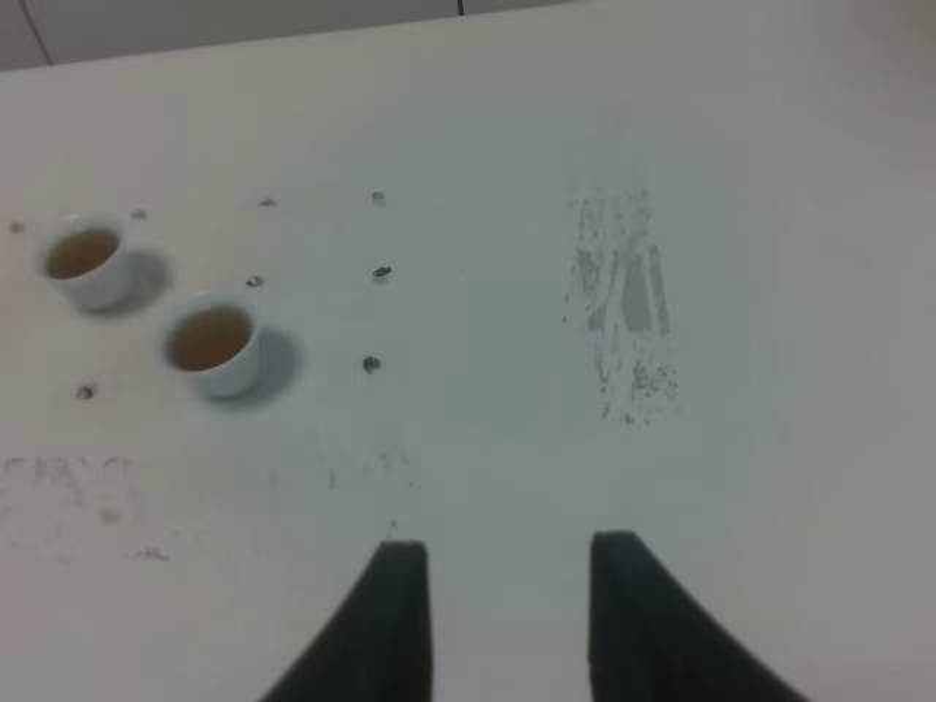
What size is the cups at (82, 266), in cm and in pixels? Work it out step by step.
Physical span ≈ 5.5 cm
Edge pixels: (73, 215), (90, 310)
Span in pixels = sqrt((90 - 73)^2 + (310 - 215)^2) = 97 px
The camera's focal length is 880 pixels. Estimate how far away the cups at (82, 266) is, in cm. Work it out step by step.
Distance = focal length * physical span / span in pixels = 880 * 5.5 / 97 = 49.9 cm
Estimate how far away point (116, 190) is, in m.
0.60
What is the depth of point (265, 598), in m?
0.40
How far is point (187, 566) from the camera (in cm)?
41.4
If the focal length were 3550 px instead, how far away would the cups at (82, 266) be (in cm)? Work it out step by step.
Distance = focal length * physical span / span in pixels = 3550 * 5.5 / 97 = 201.3 cm
